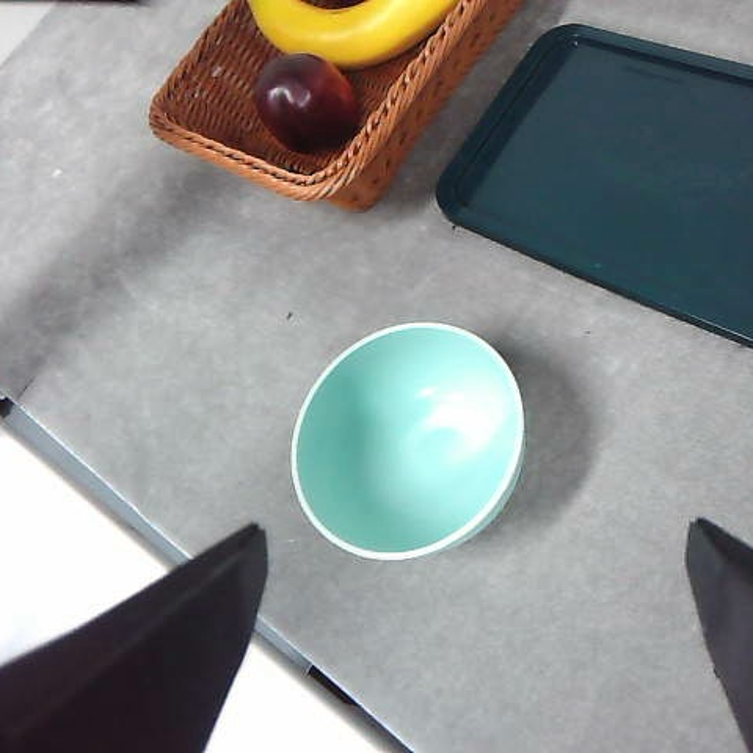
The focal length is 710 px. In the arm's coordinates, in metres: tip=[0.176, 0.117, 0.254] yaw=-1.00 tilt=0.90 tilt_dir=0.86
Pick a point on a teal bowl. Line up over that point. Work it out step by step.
Teal bowl: pixel (410, 441)
Going straight down, the gripper lands at: (647, 671)
Error right in the picture ≈ -0.116 m
Error up in the picture ≈ 0.119 m
Picture right, in the arm's axes = (cos(yaw), sin(yaw)) = (cos(-1.00), sin(-1.00)) = (0.540, -0.841)
Picture up, in the arm's axes = (-sin(yaw), cos(yaw)) = (0.841, 0.540)
Move = error right × picture right + error up × picture up = -0.116 × (0.540, -0.841) + 0.119 × (0.841, 0.540) = (0.037, 0.162) m
Goal = tip + move = (0.176, 0.117) + (0.037, 0.162) = (0.213, 0.279) m
Length of the move = √(0.037² + 0.162²) = 0.166 m
Lined up before moving (within 0.02 m)? 0.166 ≥ 0.02, so no
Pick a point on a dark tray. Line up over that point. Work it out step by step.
Dark tray: pixel (700, 189)
Going straight down, the gripper lands at: (647, 671)
Error right in the picture ≈ 0.056 m
Error up in the picture ≈ 0.253 m
Picture right, in the arm's axes = (cos(yaw), sin(yaw)) = (cos(-1.00), sin(-1.00)) = (0.540, -0.841)
Picture up, in the arm's axes = (-sin(yaw), cos(yaw)) = (0.841, 0.540)
Move = error right × picture right + error up × picture up = 0.056 × (0.540, -0.841) + 0.253 × (0.841, 0.540) = (0.243, 0.090) m
Goal = tip + move = (0.176, 0.117) + (0.243, 0.090) = (0.419, 0.207) m
Length of the move = √(0.243² + 0.090²) = 0.259 m
Lined up before moving (within 0.02 m)? 0.259 ≥ 0.02, so no
